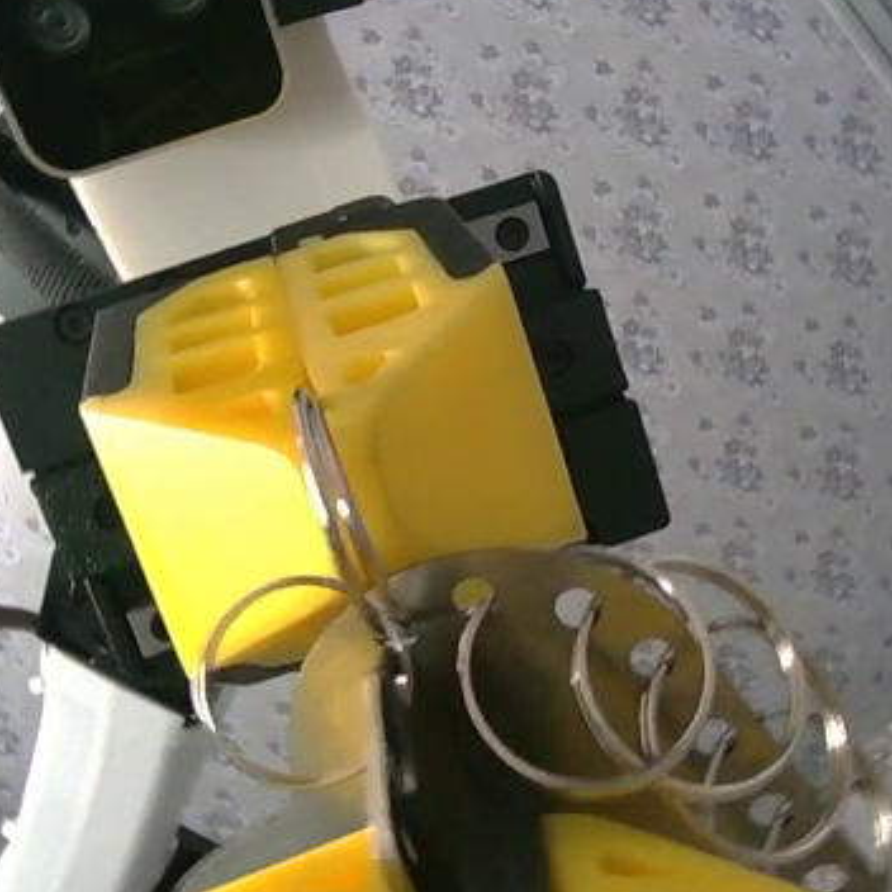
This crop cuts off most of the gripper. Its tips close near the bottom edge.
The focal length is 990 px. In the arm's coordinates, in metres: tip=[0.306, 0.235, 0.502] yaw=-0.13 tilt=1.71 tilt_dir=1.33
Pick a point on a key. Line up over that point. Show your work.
Key: at (449, 883)
Going straight down, the gripper lands at: (483, 864)
Error right in the image ≈ 0.001 m
Error up in the image ≈ -0.010 m
Image right, in the arm's axes = (cos(yaw), sin(yaw)) = (cos(-0.13), sin(-0.13)) = (0.992, -0.130)
Image up, in the arm's axes = (-sin(yaw), cos(yaw)) = (0.130, 0.992)
Move = error right × image right + error up × image up = 0.001 × (0.992, -0.130) + (-0.010) × (0.130, 0.992) = (0.000, -0.010) m
Goal = tip + move = (0.306, 0.235) + (0.000, -0.010) = (0.306, 0.225) m
Distance to move = √(0.000² + (-0.010)²) = 0.010 m
Lined up before moving (within 0.02 m)? 0.010 < 0.02, so yes
